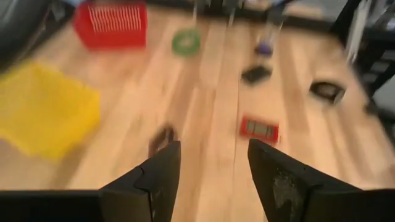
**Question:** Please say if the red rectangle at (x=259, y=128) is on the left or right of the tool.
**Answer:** Right

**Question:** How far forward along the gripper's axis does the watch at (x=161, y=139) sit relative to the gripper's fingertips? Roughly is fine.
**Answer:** Roughly 19 cm

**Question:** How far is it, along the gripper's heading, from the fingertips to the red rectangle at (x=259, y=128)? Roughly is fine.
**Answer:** Roughly 21 cm

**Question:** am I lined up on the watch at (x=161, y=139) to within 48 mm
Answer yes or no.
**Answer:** No

